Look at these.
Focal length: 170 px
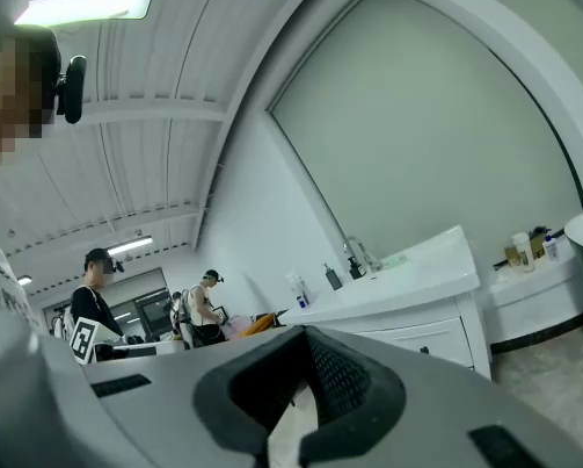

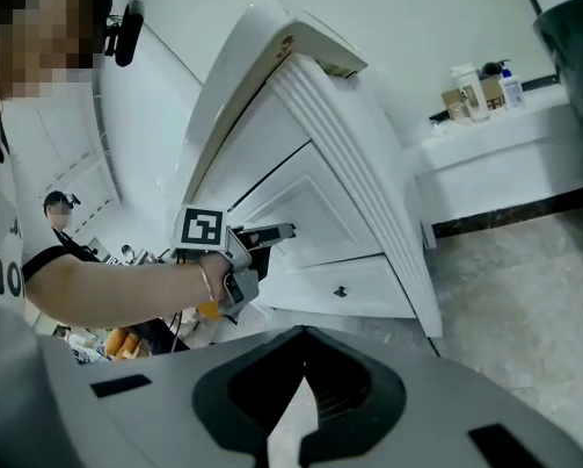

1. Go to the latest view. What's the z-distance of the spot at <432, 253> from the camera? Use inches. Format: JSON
{"value_in": 23.5}
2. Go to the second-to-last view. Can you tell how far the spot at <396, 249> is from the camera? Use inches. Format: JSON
{"value_in": 40.5}
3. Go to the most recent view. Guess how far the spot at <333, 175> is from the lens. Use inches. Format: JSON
{"value_in": 8.9}
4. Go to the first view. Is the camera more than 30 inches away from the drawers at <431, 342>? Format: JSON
{"value": false}
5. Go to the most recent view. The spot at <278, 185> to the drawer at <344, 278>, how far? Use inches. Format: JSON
{"value_in": 10.0}
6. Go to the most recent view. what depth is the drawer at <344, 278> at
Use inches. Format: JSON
{"value_in": 15.2}
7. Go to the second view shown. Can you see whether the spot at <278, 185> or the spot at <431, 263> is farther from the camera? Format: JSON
{"value": "spot at <431, 263>"}
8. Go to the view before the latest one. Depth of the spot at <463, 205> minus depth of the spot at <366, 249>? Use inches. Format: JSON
{"value_in": -19.6}
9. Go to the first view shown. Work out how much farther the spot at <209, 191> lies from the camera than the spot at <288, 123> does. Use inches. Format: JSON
{"value_in": 48.2}
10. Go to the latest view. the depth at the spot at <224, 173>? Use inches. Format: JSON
{"value_in": 12.6}
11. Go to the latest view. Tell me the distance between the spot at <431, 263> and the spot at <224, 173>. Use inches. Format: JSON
{"value_in": 30.5}
